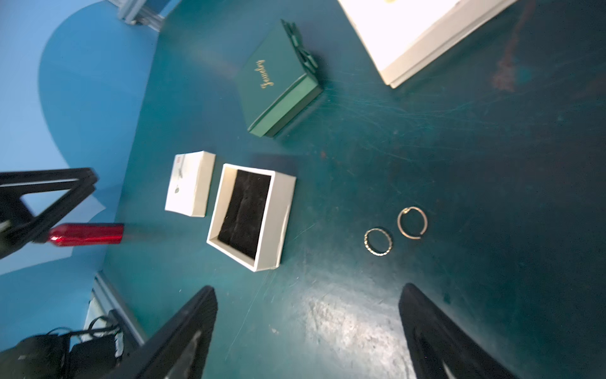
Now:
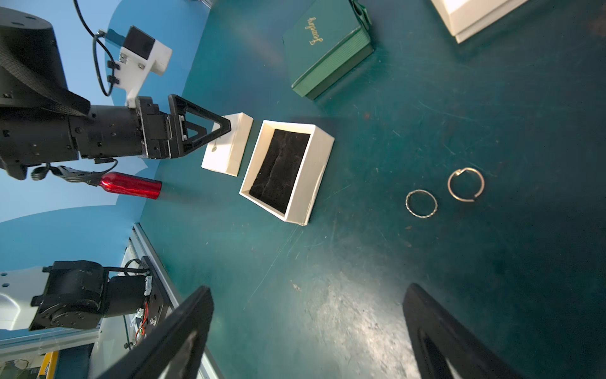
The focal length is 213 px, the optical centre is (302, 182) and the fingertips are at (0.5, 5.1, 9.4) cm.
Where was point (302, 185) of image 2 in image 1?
[269, 228]
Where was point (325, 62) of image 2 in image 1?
[278, 105]
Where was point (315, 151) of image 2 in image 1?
[277, 192]
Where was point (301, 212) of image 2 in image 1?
[271, 256]
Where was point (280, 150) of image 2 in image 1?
[244, 192]
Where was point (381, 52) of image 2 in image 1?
[329, 92]
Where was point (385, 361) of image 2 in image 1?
out of view
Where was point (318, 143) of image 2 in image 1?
[280, 185]
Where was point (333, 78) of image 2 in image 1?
[288, 117]
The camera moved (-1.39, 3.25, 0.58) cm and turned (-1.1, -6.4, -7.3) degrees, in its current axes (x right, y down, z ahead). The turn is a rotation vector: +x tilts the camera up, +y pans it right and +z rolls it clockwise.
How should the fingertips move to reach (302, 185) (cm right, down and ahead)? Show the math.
Match in image 1: (269, 228)
Lens distortion: small
Without the rotation = (269, 228) rotated by (1.1, 6.4, 7.3) degrees = (288, 220)
Shift in y = 220 - 185 = 35 px
Pixels from centre = 220 - 182 = 38 px
Depth = (focal length × move down - pixels from centre × move ahead) / shift = (213 × 3.25 - 38 × 0.58) / 35 = (692.25 - 22.04) / 35 = 670.21 / 35 = 19.1 cm
Right of the camera = (x - centre x) × depth / focal length = (302 - 302) × 19.1 / 213 = 0.0 cm
Down from the camera = (y - centre y) × depth / focal length = (185 - 182) × 19.1 / 213 = 0.3 cm
From the fingertips = (right, down, depth) - fingertips = (0.0, 0.3, 19.1) - (0.5, 5.1, 9.4) = (-0.5, -4.8, 9.7) cm
Would the fingertips close on that exact spot? no
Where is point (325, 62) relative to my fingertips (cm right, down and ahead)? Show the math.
Match in image 1: (278, 105)
Lens distortion: small, but non-square pixels can throw off triangulation
Depth by eye ≈ 20.7 cm
Right of the camera ≈ 2.3 cm
Down from the camera ≈ -10.9 cm
From the fingertips = (right, down, depth) - fingertips = (2.3, -10.9, 20.7) - (0.5, 5.1, 9.4) = (1.8, -16.0, 11.3) cm
Would the fingertips close on that exact spot? no
